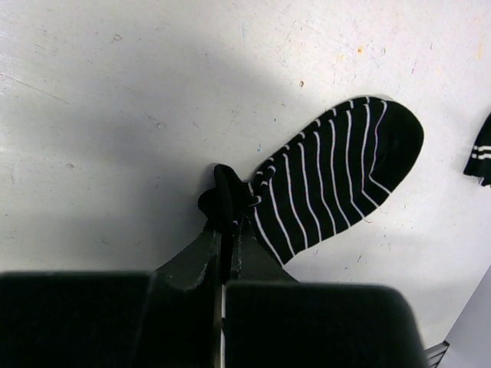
fingertips to the fabric at x=478, y=166, forward component along the gripper's axis only? No need to be exact.
Answer: About 5 inches
The fabric at x=478, y=166 - right of the hand or not?
Answer: Yes
